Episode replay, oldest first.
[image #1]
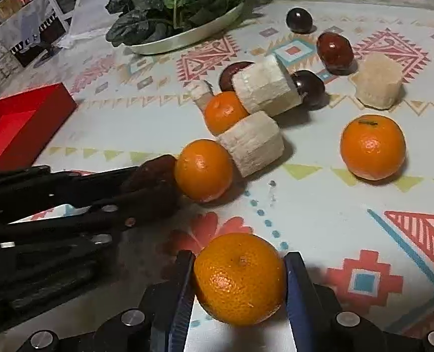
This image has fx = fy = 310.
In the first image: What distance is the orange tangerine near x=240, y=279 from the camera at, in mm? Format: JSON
{"answer_mm": 101}
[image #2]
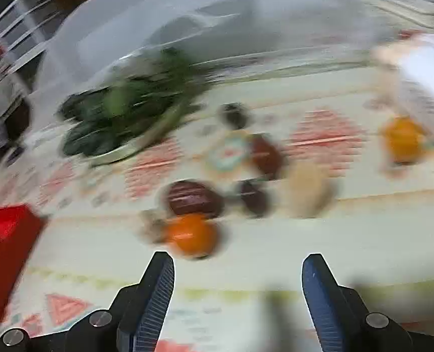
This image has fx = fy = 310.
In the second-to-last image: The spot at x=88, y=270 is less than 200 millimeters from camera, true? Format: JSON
{"answer": true}
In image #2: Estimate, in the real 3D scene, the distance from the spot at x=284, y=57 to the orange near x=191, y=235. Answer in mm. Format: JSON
{"answer_mm": 259}
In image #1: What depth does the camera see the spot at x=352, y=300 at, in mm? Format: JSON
{"answer_mm": 120}
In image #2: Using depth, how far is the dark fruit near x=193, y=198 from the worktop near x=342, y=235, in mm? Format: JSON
{"answer_mm": 113}
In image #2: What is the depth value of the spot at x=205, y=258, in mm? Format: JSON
{"answer_mm": 223}
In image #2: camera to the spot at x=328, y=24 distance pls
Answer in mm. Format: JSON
{"answer_mm": 311}
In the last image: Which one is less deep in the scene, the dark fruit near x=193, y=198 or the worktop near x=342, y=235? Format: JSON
{"answer": "worktop"}
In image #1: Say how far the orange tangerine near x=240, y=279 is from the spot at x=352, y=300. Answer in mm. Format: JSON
{"answer_mm": 59}
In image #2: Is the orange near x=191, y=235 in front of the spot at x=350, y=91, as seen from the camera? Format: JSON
{"answer": true}
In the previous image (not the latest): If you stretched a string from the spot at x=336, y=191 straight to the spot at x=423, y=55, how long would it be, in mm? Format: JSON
{"answer_mm": 170}
